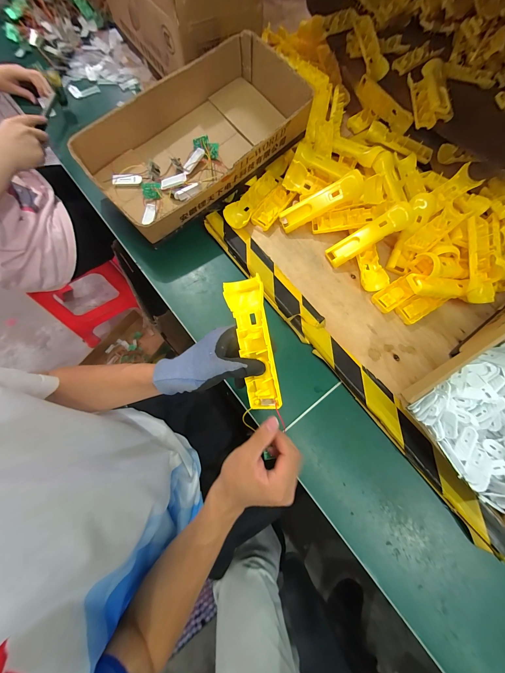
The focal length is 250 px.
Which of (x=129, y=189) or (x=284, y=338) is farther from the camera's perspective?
(x=129, y=189)

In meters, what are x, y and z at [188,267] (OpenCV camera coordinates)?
(-0.129, -0.137, 0.499)

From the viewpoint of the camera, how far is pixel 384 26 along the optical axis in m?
0.711

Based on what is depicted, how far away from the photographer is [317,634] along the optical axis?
24.57 inches

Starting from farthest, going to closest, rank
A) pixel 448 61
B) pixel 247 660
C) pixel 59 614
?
pixel 448 61
pixel 247 660
pixel 59 614

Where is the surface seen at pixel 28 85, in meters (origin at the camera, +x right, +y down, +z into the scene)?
(-0.528, -0.590, 0.603)

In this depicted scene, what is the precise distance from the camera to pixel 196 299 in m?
0.478

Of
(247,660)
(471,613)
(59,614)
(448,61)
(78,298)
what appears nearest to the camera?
(59,614)

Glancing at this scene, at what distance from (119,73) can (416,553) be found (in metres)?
1.189

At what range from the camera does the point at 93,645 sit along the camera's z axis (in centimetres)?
22.0

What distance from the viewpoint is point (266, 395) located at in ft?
1.004

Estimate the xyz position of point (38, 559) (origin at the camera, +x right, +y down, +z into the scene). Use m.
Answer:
(-0.162, 0.169, 0.183)

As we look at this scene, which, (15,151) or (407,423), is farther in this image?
(15,151)

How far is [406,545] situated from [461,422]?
0.652ft

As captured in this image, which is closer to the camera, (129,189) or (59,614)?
(59,614)

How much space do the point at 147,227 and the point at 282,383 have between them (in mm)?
355

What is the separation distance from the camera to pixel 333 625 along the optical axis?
26.35 inches

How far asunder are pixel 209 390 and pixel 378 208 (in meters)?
0.507

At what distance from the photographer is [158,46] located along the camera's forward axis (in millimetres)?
562

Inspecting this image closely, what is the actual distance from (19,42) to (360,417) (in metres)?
1.255

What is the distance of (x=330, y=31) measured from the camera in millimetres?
655

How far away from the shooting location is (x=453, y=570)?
0.348 meters

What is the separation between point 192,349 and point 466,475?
41.2 centimetres
